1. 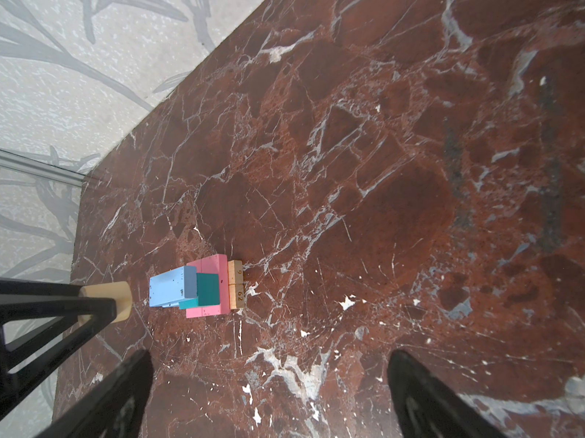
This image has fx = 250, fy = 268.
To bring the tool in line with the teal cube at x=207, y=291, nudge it left.
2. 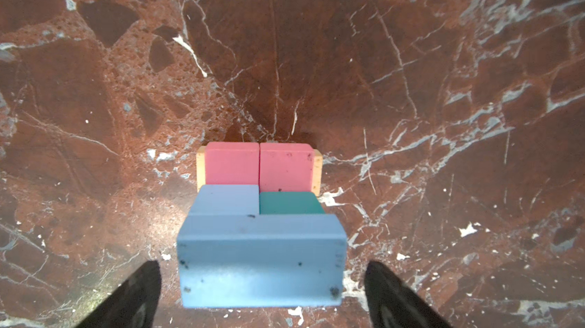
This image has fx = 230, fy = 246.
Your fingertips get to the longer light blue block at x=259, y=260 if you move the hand 0.1cm to the right, 1.3cm up and 0.5cm back.
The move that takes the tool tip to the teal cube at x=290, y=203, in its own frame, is 1.6cm to the right, 1.1cm up and 2.5cm forward.
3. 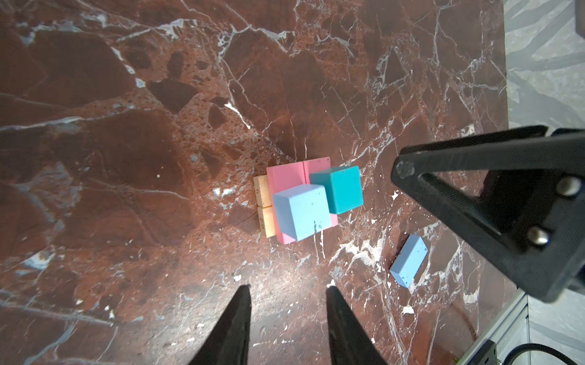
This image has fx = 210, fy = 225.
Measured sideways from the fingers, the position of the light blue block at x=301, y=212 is 0.8cm to the right.
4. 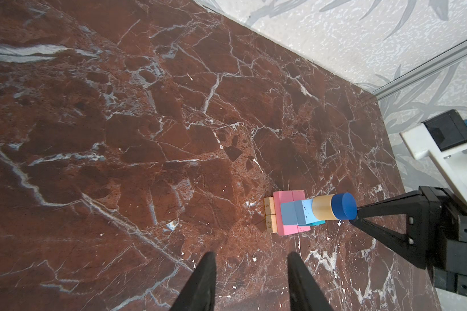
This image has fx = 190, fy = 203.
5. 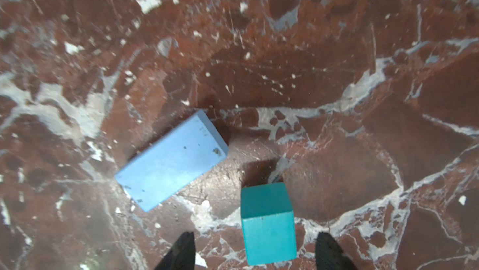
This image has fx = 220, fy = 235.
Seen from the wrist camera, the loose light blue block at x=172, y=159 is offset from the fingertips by 4.5cm to the left.
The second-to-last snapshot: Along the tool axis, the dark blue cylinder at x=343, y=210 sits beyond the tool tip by 11.1cm.
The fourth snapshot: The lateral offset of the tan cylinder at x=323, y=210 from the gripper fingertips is 9.0cm to the right.
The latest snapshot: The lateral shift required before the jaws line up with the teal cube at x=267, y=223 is 1.0cm to the right.
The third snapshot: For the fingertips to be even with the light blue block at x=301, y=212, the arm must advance 5.4cm.
